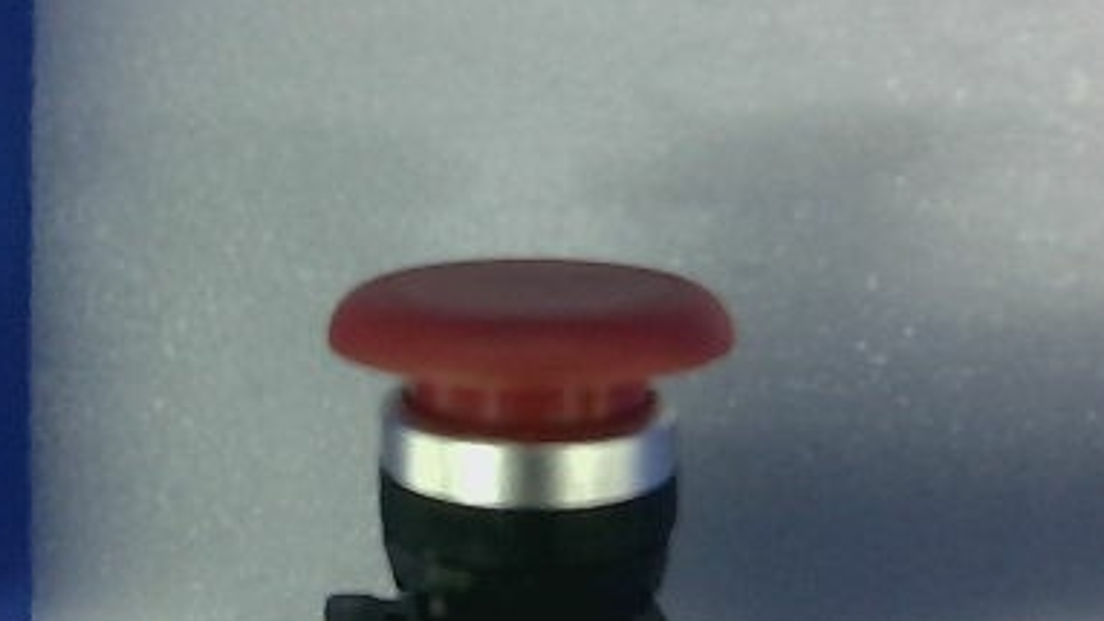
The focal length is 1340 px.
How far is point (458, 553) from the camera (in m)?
0.13
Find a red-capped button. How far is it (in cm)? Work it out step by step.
Pixel: (507, 348)
Edges: (336, 349), (726, 349)
Size in pixels = 726 - 336 = 390 px
Physical size: about 3.8 cm
Distance from the camera = focal length * physical size / size in pixels = 1340 * 3.8 / 390 = 13.1 cm
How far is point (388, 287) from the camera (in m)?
0.13
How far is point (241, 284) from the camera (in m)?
0.18
